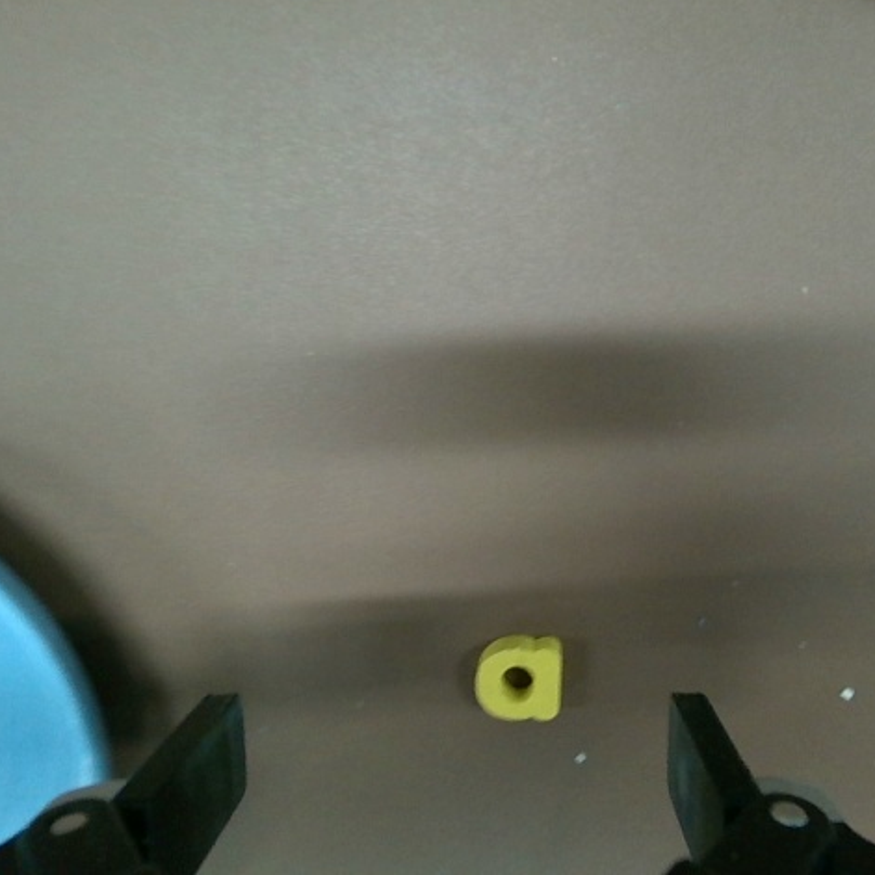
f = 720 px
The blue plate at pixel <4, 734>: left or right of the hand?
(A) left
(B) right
A
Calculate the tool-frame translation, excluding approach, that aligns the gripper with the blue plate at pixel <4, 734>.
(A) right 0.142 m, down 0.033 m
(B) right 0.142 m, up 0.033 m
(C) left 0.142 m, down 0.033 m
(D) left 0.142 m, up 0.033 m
C
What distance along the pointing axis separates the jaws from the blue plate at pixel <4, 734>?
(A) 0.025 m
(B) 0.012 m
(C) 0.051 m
C
